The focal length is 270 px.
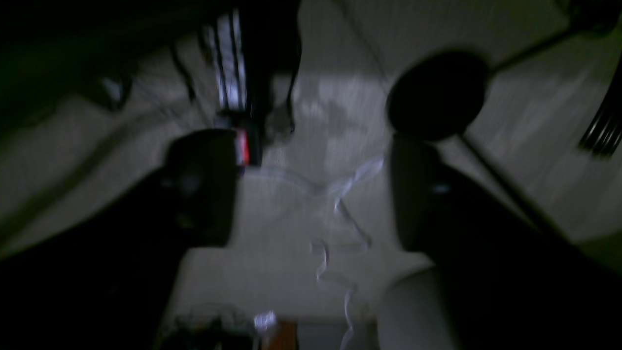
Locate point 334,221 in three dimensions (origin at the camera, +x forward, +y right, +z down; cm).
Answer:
(79.1, 7.0, 13.5)

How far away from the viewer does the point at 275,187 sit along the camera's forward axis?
71.2cm

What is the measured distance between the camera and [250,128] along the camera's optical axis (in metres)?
0.547

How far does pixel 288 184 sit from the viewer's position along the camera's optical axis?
2.318 feet

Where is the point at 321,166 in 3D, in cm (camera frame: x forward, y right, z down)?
(67.0, 2.5, -2.1)

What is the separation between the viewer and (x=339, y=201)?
0.745 m

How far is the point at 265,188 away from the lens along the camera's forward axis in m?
0.715

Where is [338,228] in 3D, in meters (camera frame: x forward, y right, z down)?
(0.808, 0.083, 0.160)

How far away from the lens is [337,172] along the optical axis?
2.235ft

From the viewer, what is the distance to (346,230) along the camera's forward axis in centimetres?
81.4

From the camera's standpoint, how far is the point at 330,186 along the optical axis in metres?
0.711

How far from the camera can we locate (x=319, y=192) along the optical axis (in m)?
0.723
